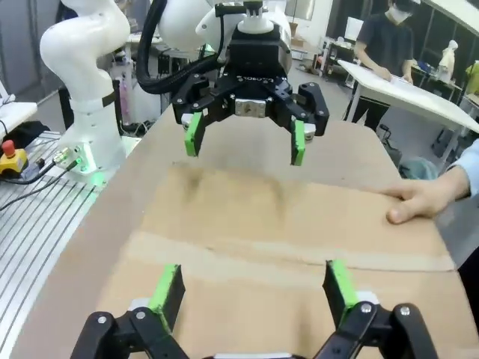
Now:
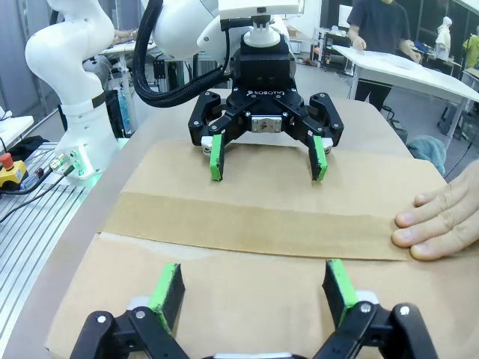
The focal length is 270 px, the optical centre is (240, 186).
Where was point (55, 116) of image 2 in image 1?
[54, 99]
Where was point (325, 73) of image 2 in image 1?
[325, 83]
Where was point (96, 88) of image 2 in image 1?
[108, 87]
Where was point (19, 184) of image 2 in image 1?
[19, 173]
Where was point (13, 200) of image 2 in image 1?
[12, 189]
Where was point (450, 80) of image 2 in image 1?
[448, 105]
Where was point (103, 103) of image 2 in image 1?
[112, 102]
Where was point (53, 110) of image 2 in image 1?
[52, 92]
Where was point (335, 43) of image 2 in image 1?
[339, 56]
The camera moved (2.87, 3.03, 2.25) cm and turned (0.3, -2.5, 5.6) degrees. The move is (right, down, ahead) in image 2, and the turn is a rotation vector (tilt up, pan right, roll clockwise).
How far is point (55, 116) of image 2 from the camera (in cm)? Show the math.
Same point in image 1: (54, 99)
Lens distortion: too large to triangulate
Depth by eye ~ 257.5 cm
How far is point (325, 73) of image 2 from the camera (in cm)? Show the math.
Same point in image 1: (325, 83)
Lens distortion: too large to triangulate
Depth by eye ~ 364.0 cm
